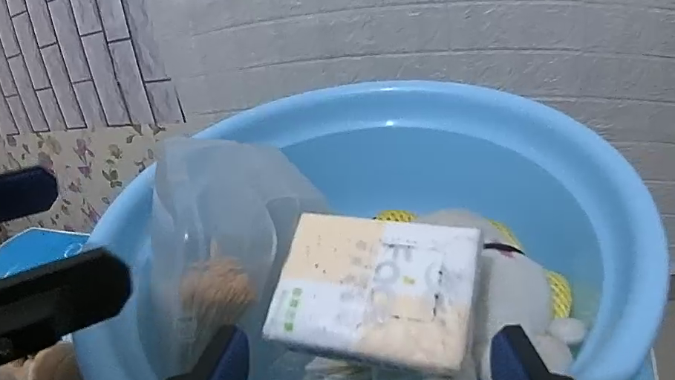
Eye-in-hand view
> Quick check: width of the small white box near (381, 292)?
a. 60 mm b. 31 mm
a
